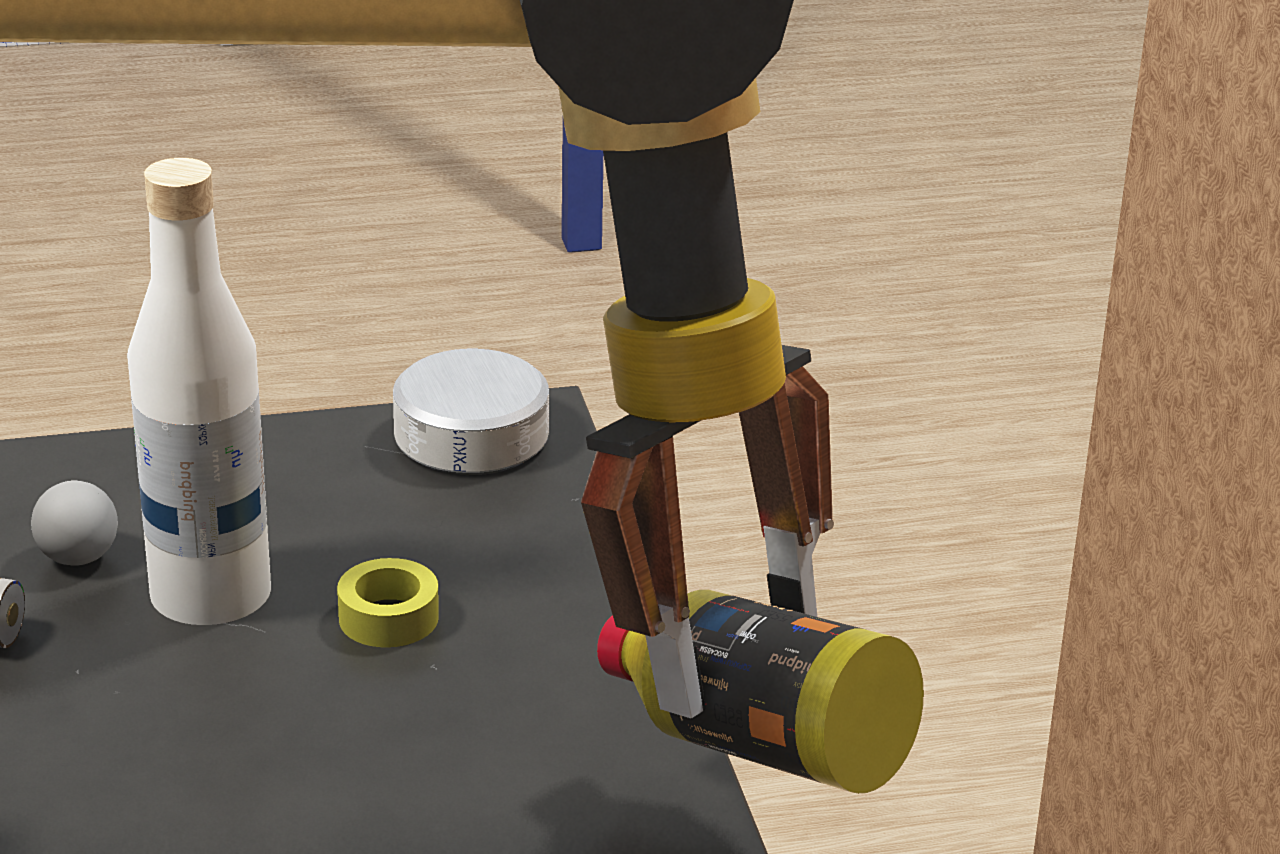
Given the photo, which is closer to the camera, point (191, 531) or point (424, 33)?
point (424, 33)

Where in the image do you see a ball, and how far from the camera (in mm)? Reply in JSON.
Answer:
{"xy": [74, 523], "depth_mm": 1257}

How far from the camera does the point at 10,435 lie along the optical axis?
2.85 metres

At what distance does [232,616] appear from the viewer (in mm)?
1245

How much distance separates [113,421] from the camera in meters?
2.88

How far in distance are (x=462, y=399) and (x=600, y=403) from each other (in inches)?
62.22

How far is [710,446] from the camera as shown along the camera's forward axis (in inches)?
112.96

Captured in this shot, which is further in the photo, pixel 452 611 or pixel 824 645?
pixel 452 611

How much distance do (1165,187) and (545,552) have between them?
414 mm

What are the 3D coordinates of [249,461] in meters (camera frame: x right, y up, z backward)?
(-0.187, -0.017, -1.211)

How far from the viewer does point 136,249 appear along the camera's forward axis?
3248 mm

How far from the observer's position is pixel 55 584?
1269 millimetres

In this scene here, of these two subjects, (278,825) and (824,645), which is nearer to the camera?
(824,645)

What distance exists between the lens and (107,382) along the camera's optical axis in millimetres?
2959

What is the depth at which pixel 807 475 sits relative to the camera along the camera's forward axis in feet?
3.57

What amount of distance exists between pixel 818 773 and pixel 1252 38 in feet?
1.63

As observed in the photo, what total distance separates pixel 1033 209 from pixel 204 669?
2353 millimetres

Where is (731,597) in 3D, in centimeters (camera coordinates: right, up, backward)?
(3.9, -7.3, -108.5)
